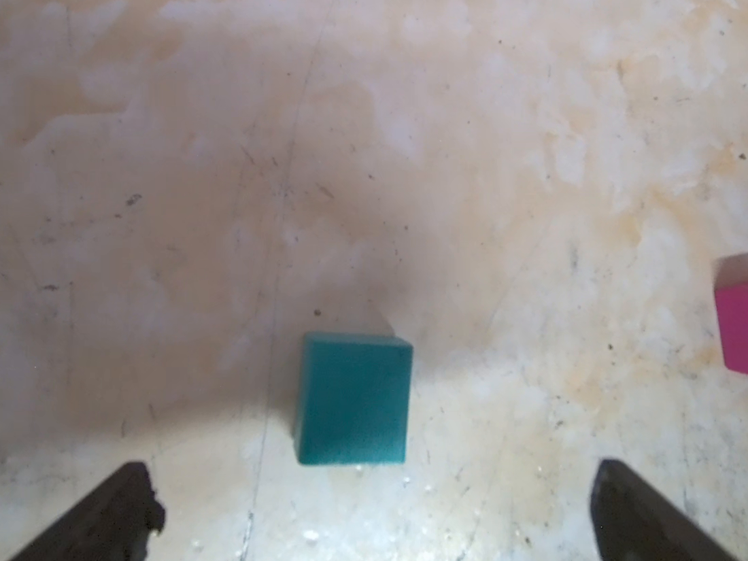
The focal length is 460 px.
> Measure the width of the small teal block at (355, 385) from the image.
About 3.0 centimetres
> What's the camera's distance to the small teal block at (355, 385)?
About 12.3 centimetres
